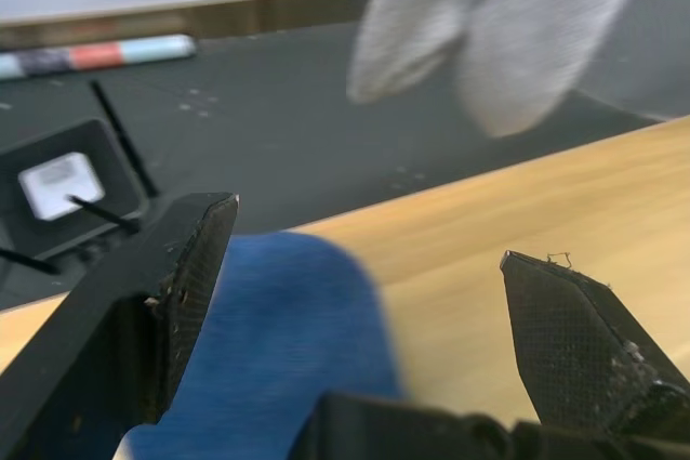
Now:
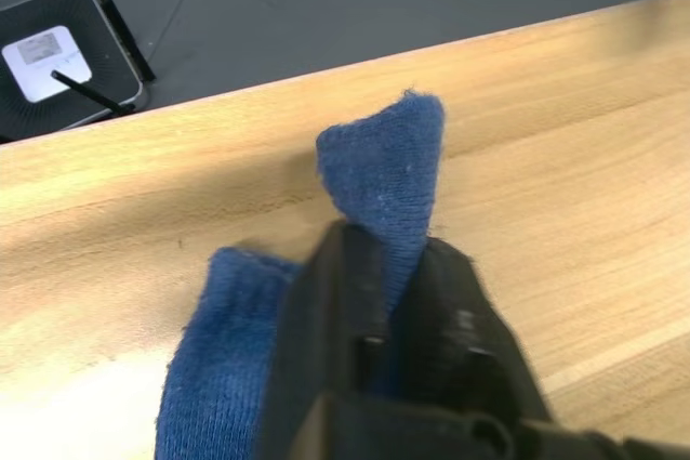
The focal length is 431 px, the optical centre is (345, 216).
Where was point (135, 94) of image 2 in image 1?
[141, 210]
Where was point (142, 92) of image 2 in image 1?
[148, 206]
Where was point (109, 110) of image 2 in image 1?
[114, 225]
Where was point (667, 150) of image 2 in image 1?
hidden
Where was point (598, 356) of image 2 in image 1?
hidden
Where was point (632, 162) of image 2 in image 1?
hidden
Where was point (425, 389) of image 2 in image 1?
on the gripper
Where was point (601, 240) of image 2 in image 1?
hidden
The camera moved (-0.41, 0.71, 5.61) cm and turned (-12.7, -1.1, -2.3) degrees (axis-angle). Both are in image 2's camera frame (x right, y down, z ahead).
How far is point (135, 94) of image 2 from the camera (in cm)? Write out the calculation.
Same point in image 1: (141, 210)
Lens distortion: small
Corrected for the turn = (141, 210) rotated by (12.7, 1.1, 2.3) degrees = (147, 105)
Parallax in x = 147 - 135 = 12 px
Pixels from centre = 147 - 345 = -198 px
Depth = (focal length * move right - pixels from centre * move ahead) / parallax = (431 * (-0.41) - (-198) * 5.61) / 12 = (-176.71 - (-1110.78)) / 12 = 934.07 / 12 = 77.8 cm
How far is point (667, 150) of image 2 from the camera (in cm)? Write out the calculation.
Same point in image 1: hidden, so can't triangulate
Depth by eye: about 13.3 cm
